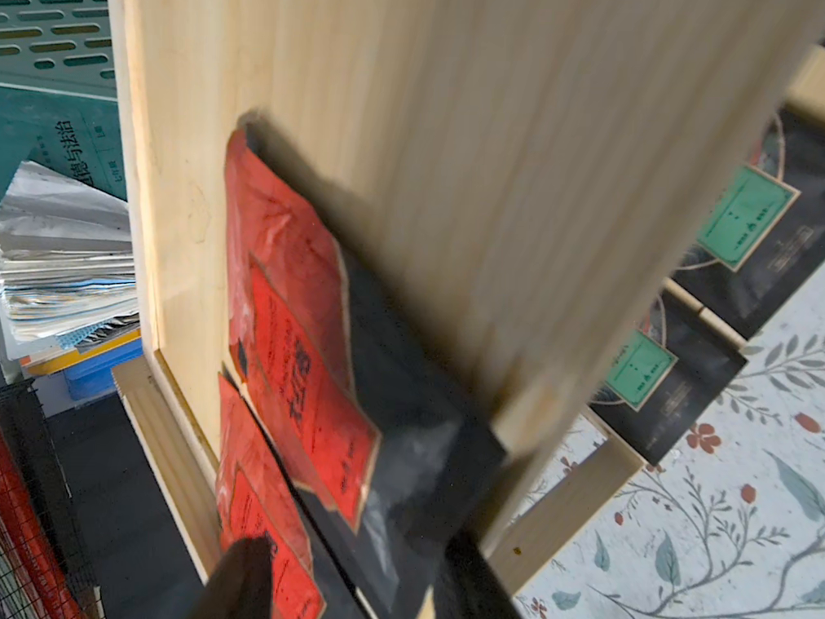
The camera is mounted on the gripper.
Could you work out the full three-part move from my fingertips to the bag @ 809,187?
159 millimeters to the right / 21 millimeters up / 123 millimeters forward.
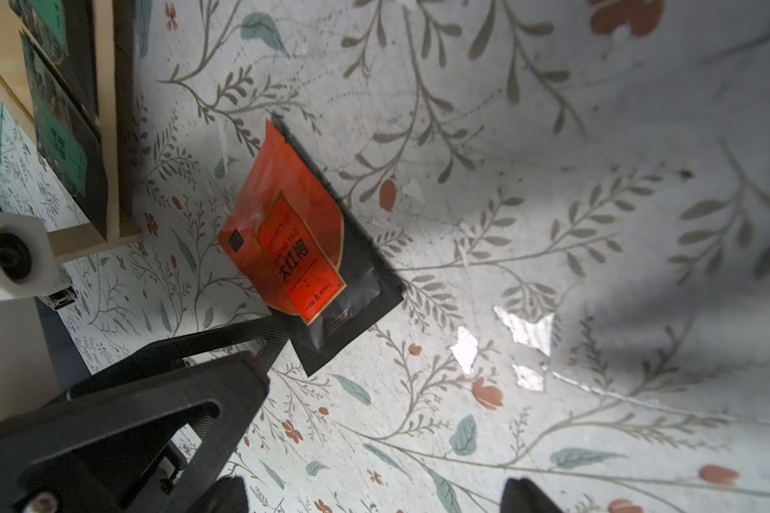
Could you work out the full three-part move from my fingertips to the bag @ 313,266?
31 millimeters to the left / 25 millimeters up / 89 millimeters forward.
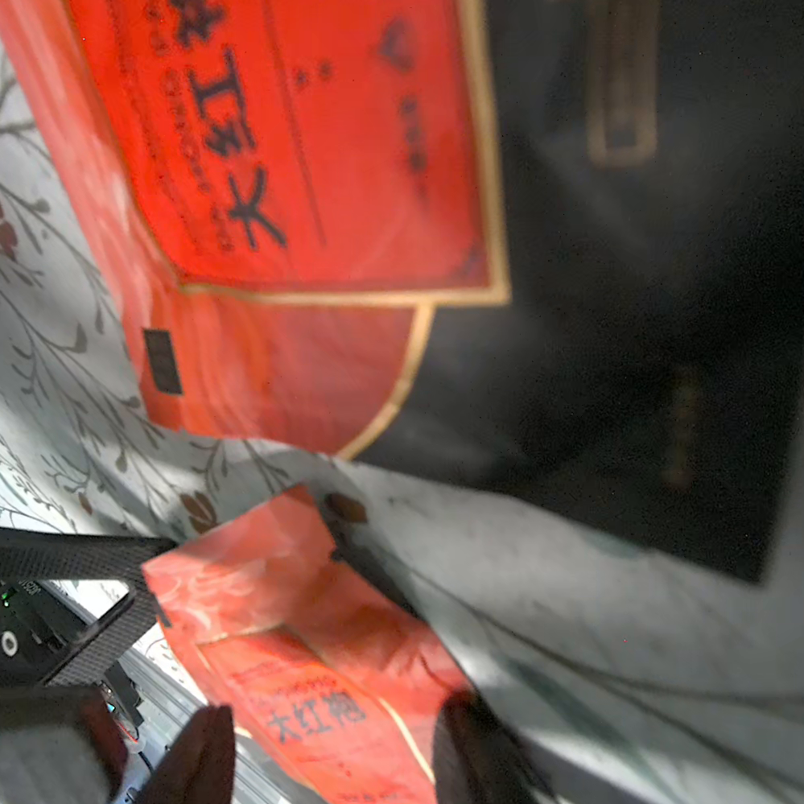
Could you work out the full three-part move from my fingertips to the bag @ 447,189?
9 millimeters to the right / 84 millimeters up / 11 millimeters back.
